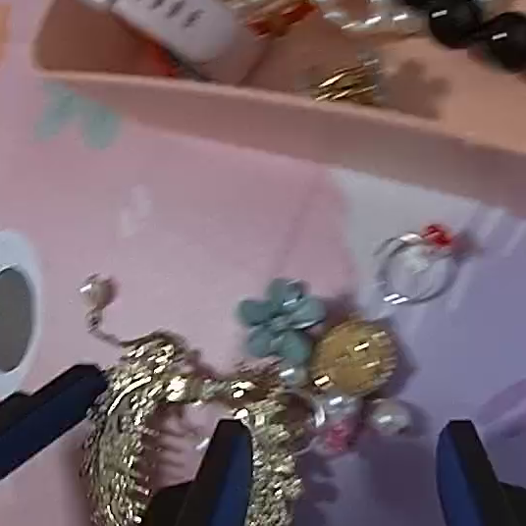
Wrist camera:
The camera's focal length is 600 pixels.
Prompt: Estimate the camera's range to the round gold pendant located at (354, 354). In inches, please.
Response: 5.6

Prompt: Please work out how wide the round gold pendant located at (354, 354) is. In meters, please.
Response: 0.020

